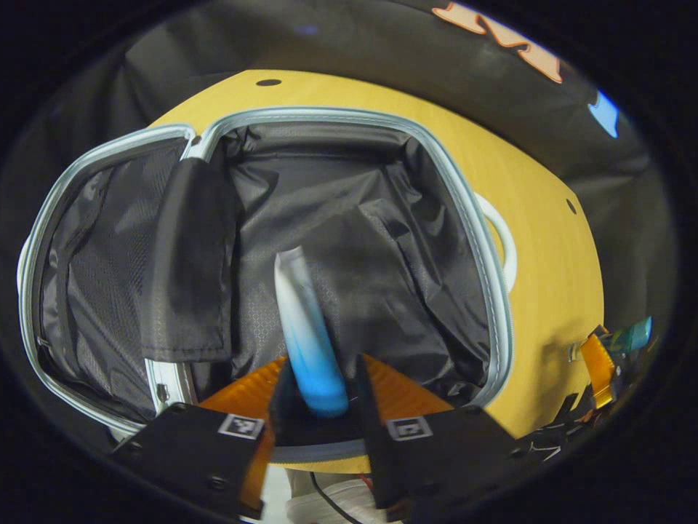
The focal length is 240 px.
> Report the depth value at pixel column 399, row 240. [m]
Pixel column 399, row 240 appears at a camera distance of 0.220 m.
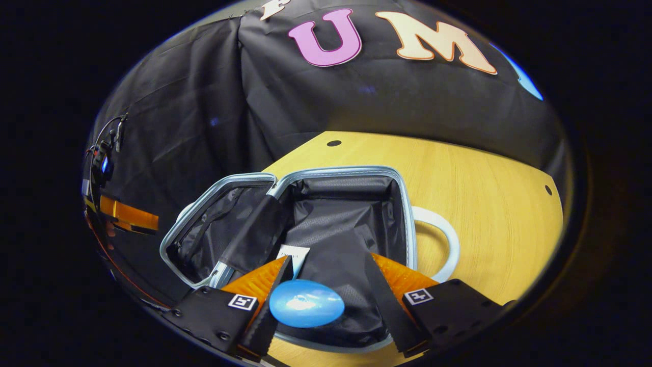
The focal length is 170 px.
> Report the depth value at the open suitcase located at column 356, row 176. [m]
The open suitcase located at column 356, row 176 appears at a camera distance of 0.294 m.
